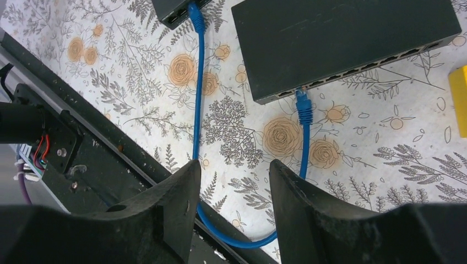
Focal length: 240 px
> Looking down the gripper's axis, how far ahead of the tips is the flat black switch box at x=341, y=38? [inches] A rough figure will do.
4 inches in the pointing direction.
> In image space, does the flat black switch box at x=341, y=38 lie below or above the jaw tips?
The flat black switch box at x=341, y=38 appears above the jaw tips in the image.
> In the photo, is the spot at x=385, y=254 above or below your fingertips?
The spot at x=385, y=254 appears below the fingertips in the photo.
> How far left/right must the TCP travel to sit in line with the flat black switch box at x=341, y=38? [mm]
Looks like 87 millimetres right.
